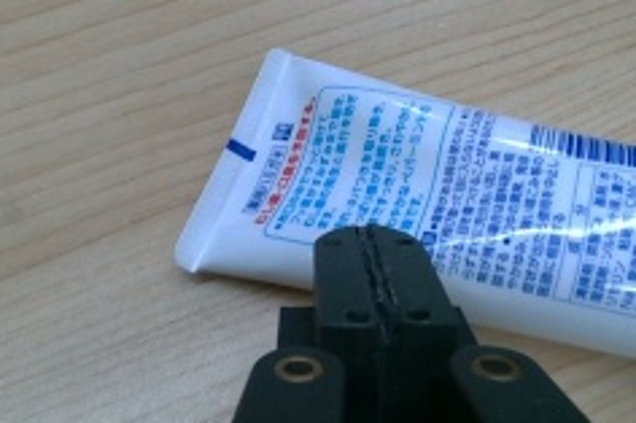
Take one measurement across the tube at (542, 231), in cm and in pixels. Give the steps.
Actual size ≈ 4.7 cm
Opposite edges: (522, 332), (563, 129)
Apparent size = sqrt((563 - 522)^2 + (332 - 129)^2) = 207 px
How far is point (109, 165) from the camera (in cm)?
14.5
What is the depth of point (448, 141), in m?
0.131
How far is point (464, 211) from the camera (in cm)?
12.4
